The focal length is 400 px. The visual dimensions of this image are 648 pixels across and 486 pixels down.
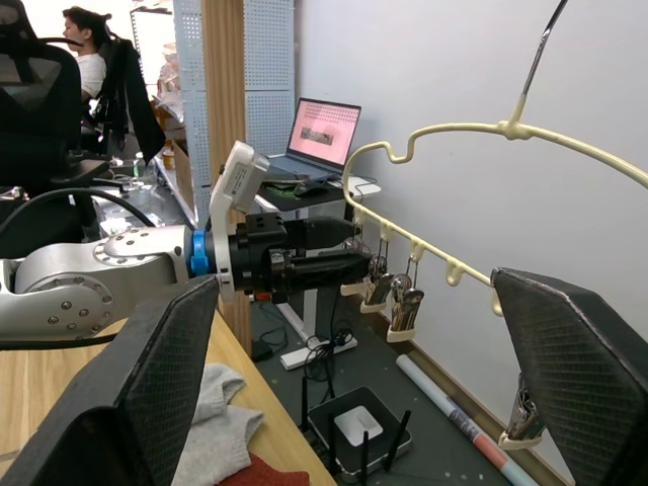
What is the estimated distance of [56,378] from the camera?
459mm

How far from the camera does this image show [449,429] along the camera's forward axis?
117.1 cm

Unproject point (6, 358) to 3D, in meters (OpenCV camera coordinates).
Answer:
(-0.389, 0.144, 0.477)

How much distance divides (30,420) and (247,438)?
230 mm

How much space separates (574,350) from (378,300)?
240 millimetres

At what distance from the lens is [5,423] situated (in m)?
0.40

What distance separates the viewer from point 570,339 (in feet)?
0.24

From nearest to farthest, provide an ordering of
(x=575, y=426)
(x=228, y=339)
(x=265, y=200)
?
(x=575, y=426)
(x=228, y=339)
(x=265, y=200)

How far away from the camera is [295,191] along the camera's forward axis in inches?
47.10

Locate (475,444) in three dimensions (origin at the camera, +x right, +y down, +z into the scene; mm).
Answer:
(432, 581, 1113)

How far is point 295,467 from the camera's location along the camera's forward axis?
1.265 ft

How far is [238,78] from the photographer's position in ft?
1.58

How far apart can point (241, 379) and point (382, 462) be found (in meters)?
0.74

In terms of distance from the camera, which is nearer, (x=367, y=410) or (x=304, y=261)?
(x=304, y=261)

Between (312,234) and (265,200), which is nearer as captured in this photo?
(312,234)

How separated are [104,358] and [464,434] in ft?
4.25

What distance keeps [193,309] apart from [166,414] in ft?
0.07

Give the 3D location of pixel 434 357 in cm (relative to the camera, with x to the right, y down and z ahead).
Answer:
(37.8, 39.8, 133.9)

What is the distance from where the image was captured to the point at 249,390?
1.509ft

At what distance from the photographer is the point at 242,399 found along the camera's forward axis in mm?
448

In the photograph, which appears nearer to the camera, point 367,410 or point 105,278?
point 105,278

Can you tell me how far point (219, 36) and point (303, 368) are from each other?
109.3 cm

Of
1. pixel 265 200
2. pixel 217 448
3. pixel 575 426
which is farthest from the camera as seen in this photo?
pixel 265 200
